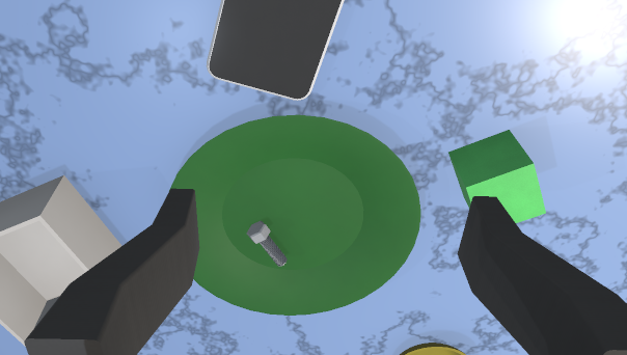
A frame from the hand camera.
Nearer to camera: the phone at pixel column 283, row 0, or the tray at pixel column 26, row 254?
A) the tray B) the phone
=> B)
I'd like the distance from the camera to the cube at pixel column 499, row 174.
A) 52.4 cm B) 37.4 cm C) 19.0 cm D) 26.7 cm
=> B)
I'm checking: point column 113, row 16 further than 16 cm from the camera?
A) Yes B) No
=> A)
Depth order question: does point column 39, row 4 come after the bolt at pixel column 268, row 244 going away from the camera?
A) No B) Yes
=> A)
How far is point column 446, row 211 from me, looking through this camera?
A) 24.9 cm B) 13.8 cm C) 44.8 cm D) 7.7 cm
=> C)
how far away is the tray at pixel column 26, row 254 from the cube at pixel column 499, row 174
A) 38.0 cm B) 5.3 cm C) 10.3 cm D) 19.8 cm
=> A)
